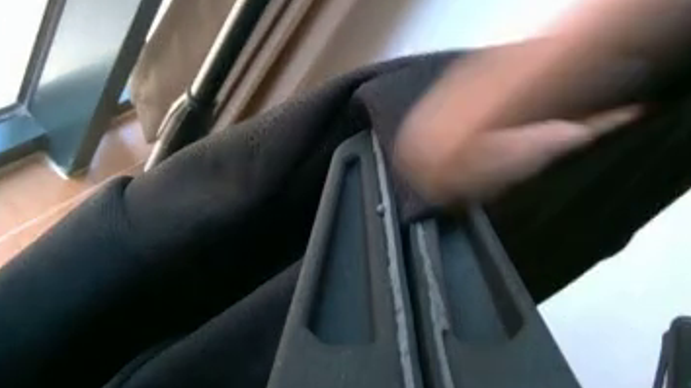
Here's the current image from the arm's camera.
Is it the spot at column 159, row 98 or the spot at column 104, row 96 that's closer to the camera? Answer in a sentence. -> The spot at column 104, row 96 sits closer.
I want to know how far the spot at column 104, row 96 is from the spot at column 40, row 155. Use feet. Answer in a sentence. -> They're about 1.0ft apart.
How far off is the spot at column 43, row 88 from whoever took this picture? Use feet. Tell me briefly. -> 4.1ft.
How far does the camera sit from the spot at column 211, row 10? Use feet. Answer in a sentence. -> I'd say 3.9ft.
